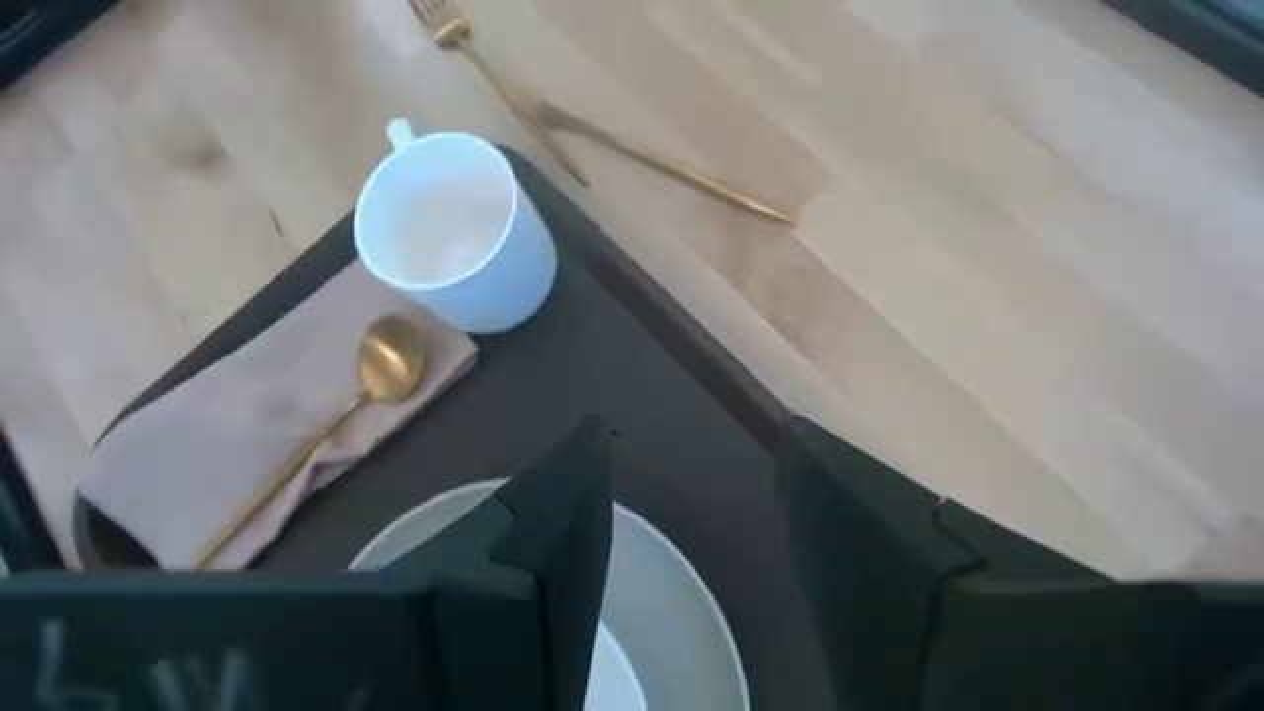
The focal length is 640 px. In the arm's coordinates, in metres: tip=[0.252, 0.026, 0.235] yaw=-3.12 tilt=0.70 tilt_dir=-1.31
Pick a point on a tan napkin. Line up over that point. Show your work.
Tan napkin: at (186, 457)
Going straight down, the gripper lands at: (740, 530)
Offset right in the image: about -0.328 m
Offset up in the image: about 0.041 m
Image right, in the arm's axes = (cos(yaw), sin(yaw)) = (cos(-3.12), sin(-3.12)) = (-1.000, -0.022)
Image up, in the arm's axes = (-sin(yaw), cos(yaw)) = (0.022, -1.000)
Move = offset right * image right + offset up * image up = -0.328 * (-1.000, -0.022) + 0.041 * (0.022, -1.000) = (0.329, -0.034) m
Target = tip + move = (0.252, 0.026) + (0.329, -0.034) = (0.581, -0.008) m
Length of the move = sqrt(0.329^2 + (-0.034)^2) = 0.331 m
Lined up before the move (within 0.02 m)? 0.331 >= 0.02, so no
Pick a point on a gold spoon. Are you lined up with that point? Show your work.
Gold spoon: at (392, 348)
Going straight down, the gripper lands at: (740, 530)
Offset right in the image: about -0.199 m
Offset up in the image: about 0.103 m
Image right, in the arm's axes = (cos(yaw), sin(yaw)) = (cos(-3.12), sin(-3.12)) = (-1.000, -0.022)
Image up, in the arm's axes = (-sin(yaw), cos(yaw)) = (0.022, -1.000)
Move = offset right * image right + offset up * image up = -0.199 * (-1.000, -0.022) + 0.103 * (0.022, -1.000) = (0.201, -0.099) m
Target = tip + move = (0.252, 0.026) + (0.201, -0.099) = (0.453, -0.073) m
Length of the move = sqrt(0.201^2 + (-0.099)^2) = 0.224 m
Lined up (within 0.02 m)? 0.224 >= 0.02, so no
